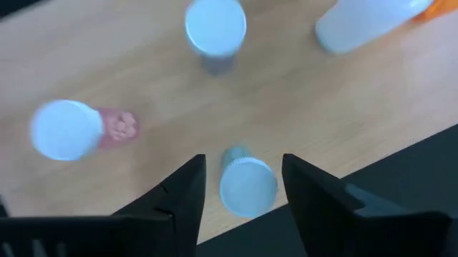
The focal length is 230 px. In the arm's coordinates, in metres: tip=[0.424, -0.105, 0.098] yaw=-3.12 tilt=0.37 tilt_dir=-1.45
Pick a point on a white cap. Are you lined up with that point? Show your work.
White cap: at (215, 22)
Spot straight below the gripper: (250, 166)
Gap right in the picture ≈ -0.017 m
Gap up in the picture ≈ 0.063 m
Picture right, in the arm's axes = (cos(yaw), sin(yaw)) = (cos(-3.12), sin(-3.12)) = (-1.000, -0.022)
Picture up, in the arm's axes = (-sin(yaw), cos(yaw)) = (0.022, -1.000)
Move = gap right * picture right + gap up * picture up = -0.017 * (-1.000, -0.022) + 0.063 * (0.022, -1.000) = (0.018, -0.063) m
New position = tip + move = (0.424, -0.105) + (0.018, -0.063) = (0.442, -0.168) m
Length of the move = sqrt(0.018^2 + (-0.063)^2) = 0.066 m
Lined up (within 0.02 m)? 0.066 >= 0.02, so no
